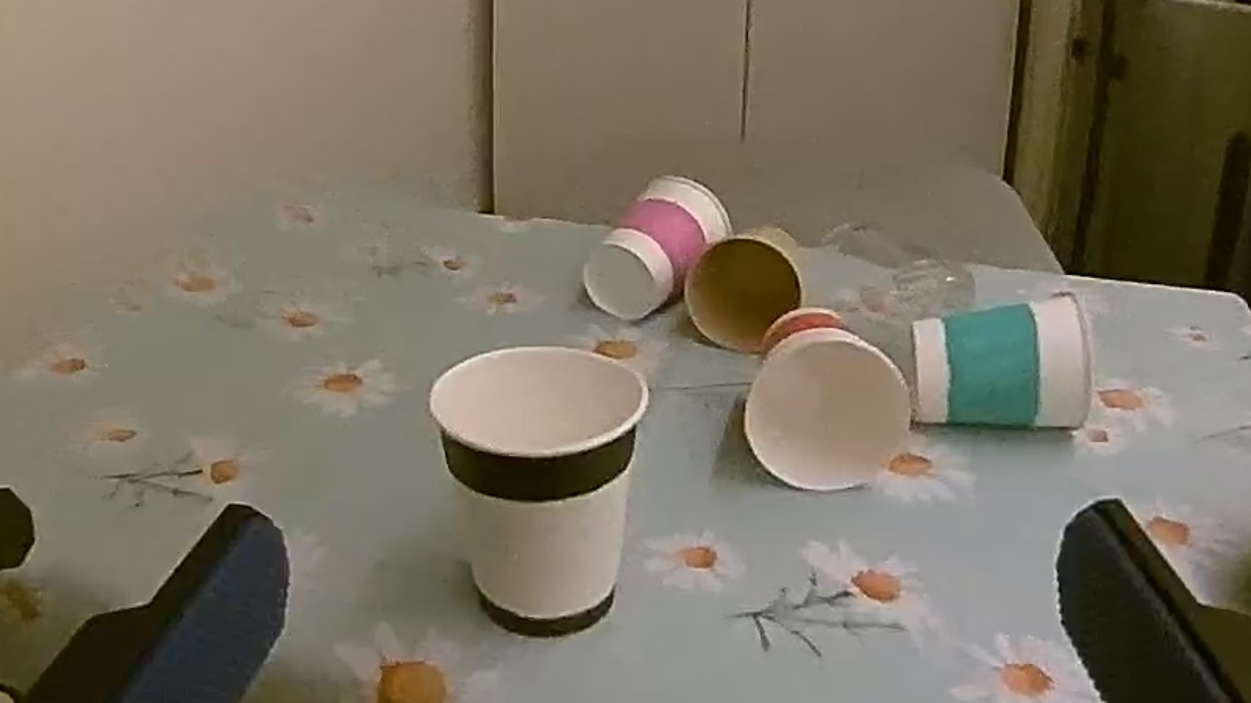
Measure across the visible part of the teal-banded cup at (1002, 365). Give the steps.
Physical span ≈ 6.5 cm
Endpoints: (1001, 303), (1004, 430)
Span in pixels = √((1004 − 1001)² + (430 − 303)²) = 127 px
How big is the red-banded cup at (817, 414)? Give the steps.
Physical span ≈ 7.6 cm
Endpoints: (772, 476), (870, 343)
Span in pixels = √((870 − 772)² + (476 − 343)²) = 165 px
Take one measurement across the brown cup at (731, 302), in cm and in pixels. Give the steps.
Physical span ≈ 7.2 cm
Endpoints: (700, 337), (780, 248)
Span in pixels = √((780 − 700)² + (337 − 248)²) = 120 px
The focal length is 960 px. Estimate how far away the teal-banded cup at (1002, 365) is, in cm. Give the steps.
Depth = focal length × physical span ÷ span in pixels = 960 × 6.5 ÷ 127 = 49.1 cm
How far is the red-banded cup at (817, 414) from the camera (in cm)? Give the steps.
Depth = focal length × physical span ÷ span in pixels = 960 × 7.6 ÷ 165 = 44.2 cm
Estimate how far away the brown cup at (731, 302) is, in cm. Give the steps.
Depth = focal length × physical span ÷ span in pixels = 960 × 7.2 ÷ 120 = 57.6 cm
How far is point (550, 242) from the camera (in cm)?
74.5
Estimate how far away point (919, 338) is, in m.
0.475
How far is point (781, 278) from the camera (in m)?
0.565
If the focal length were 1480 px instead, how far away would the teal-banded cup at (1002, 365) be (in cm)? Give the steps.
Depth = focal length × physical span ÷ span in pixels = 1480 × 6.5 ÷ 127 = 75.7 cm
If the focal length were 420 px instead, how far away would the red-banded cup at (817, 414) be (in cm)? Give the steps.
Depth = focal length × physical span ÷ span in pixels = 420 × 7.6 ÷ 165 = 19.3 cm
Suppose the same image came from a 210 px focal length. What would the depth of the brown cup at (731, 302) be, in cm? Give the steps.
Depth = focal length × physical span ÷ span in pixels = 210 × 7.2 ÷ 120 = 12.6 cm
